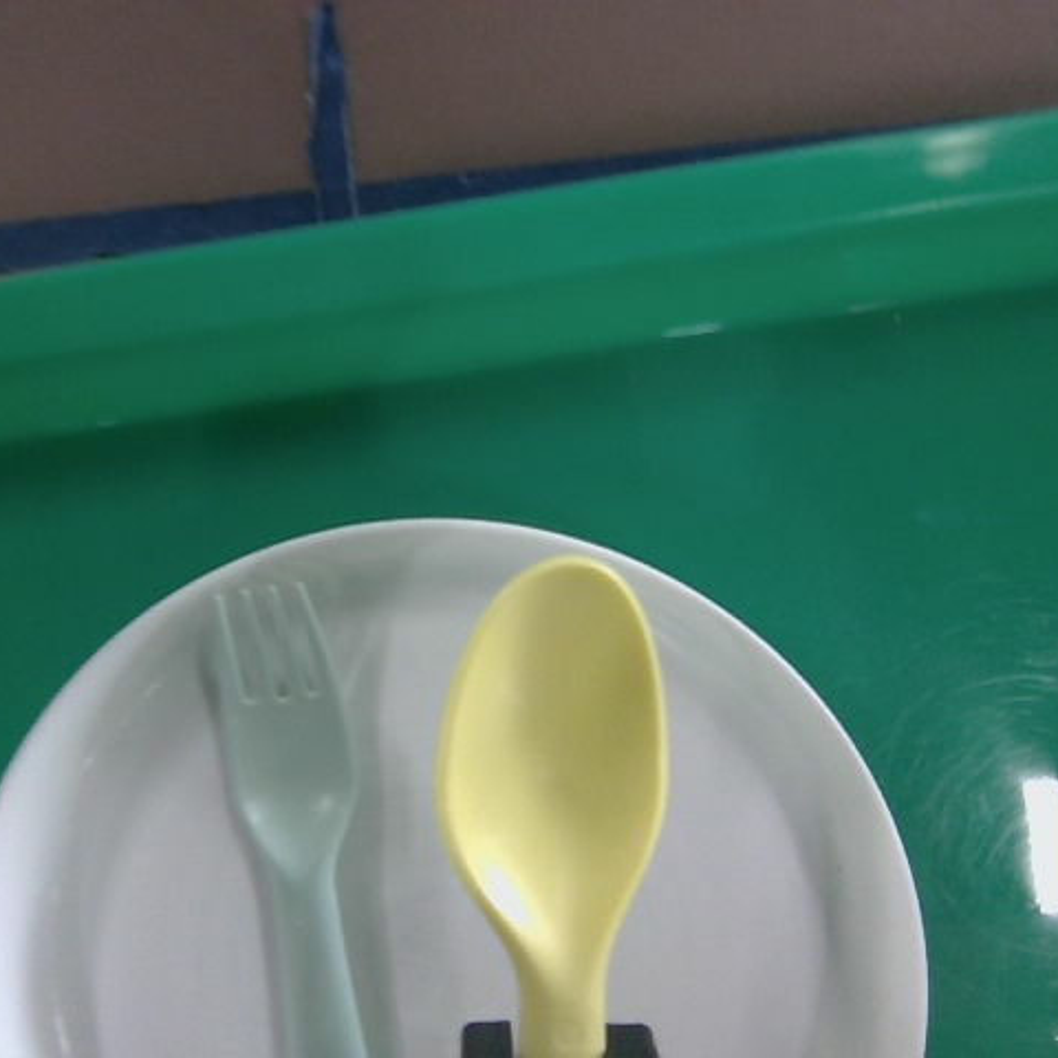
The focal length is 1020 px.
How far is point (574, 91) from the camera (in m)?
0.208
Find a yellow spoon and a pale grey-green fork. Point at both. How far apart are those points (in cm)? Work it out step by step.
Yellow spoon: pixel (552, 761), depth ~ 15.7 cm
Pale grey-green fork: pixel (292, 796), depth ~ 20.2 cm
Offset across the image ~ 5.1 cm
Depth offset = 20.2 - 15.7 = 4.5 cm
Straight-line distance = sqrt(offset across the image**2 + depth offset**2) = sqrt(5.1**2 + 4.5**2) = 6.8 cm
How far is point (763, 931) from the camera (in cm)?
20.9
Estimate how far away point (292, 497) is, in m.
0.211
